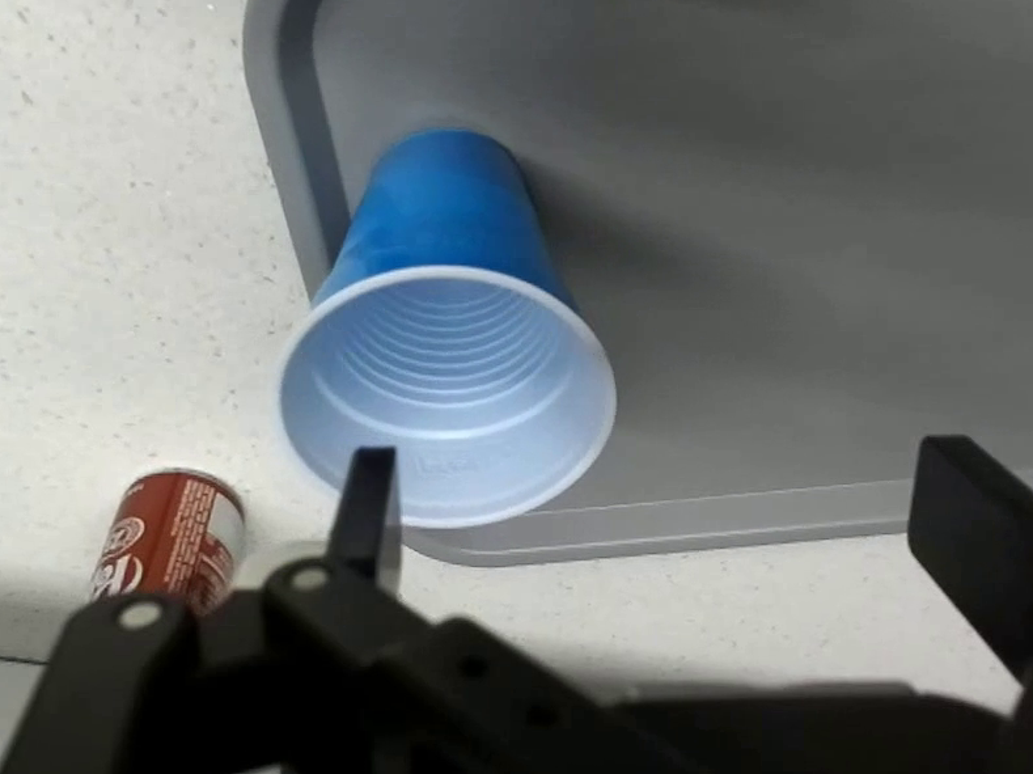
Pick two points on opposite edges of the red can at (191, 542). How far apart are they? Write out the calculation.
Physical span: about 5.9 cm
Edge pixels: (110, 530), (246, 550)
Apparent span = sqrt((246 - 110)^2 + (550 - 530)^2) = 137 px
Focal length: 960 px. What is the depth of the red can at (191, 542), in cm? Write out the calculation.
Distance = focal length * physical span / apparent span = 960 * 5.9 / 137 = 41.3 cm
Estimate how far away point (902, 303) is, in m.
0.378
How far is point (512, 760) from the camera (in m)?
0.078
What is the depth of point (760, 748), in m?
0.088
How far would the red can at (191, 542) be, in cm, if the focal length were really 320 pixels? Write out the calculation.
Distance = focal length * physical span / apparent span = 320 * 5.9 / 137 = 13.8 cm
